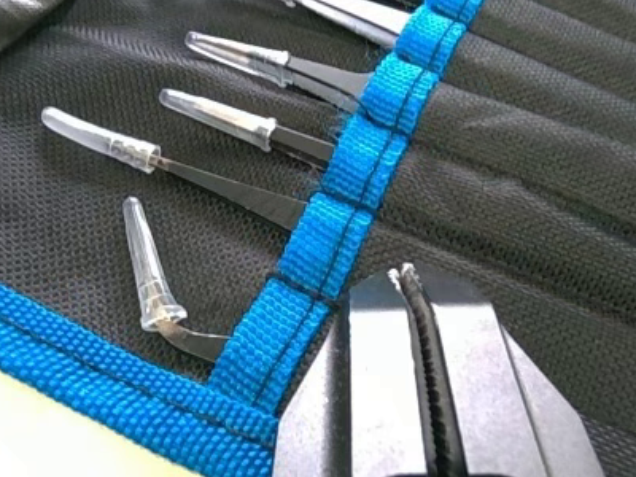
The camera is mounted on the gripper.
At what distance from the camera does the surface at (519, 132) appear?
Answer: 12.3 cm
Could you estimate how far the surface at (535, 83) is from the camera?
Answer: 13.5 cm
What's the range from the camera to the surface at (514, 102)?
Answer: 12.8 cm
